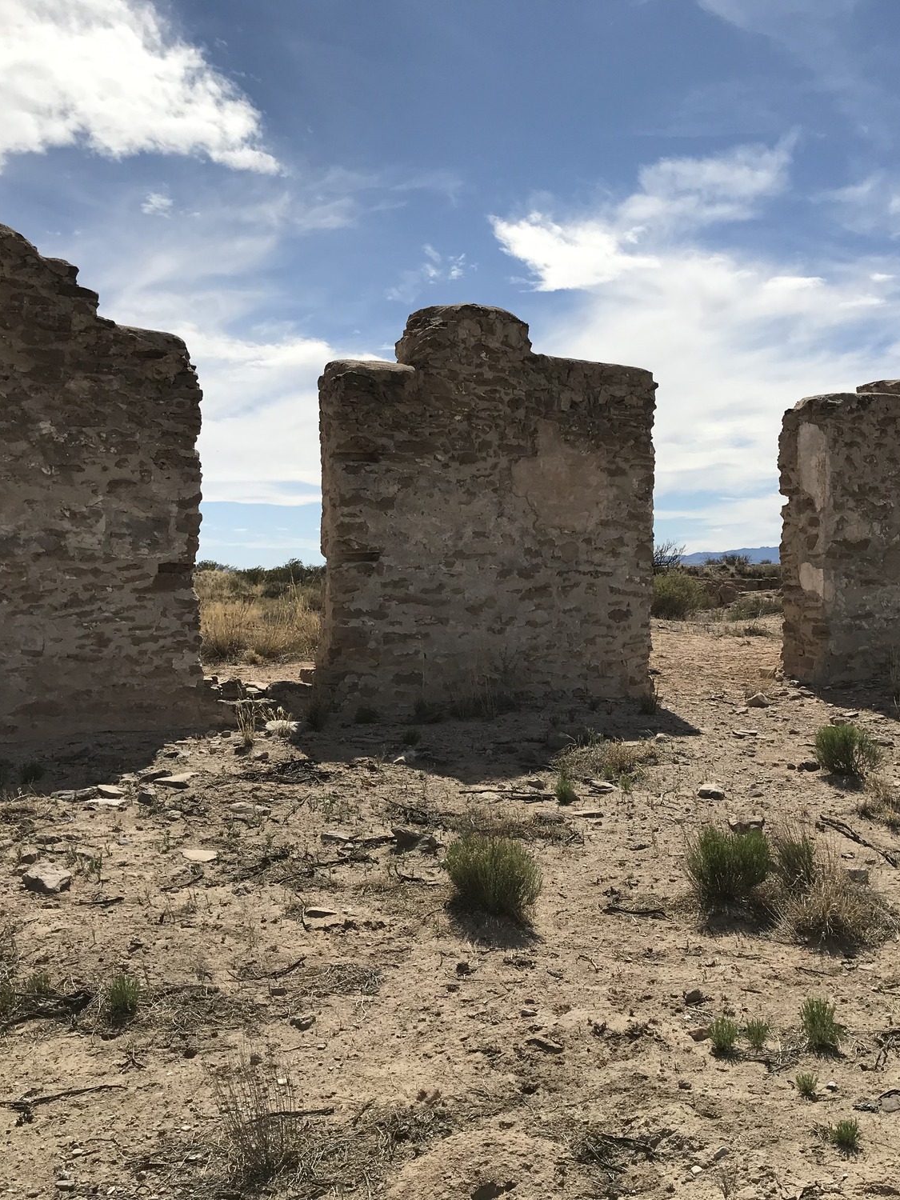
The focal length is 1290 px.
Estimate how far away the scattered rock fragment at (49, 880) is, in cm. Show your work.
Endpoints: (23, 873), (70, 883)
True size ~ 21.2 cm
Size in pixels = sqrt((70 - 23)**2 + (883 - 873)**2) = 48 px
Distance = focal length * true size / size in pixels = 1290 * 21.2 / 48 = 569.8 cm
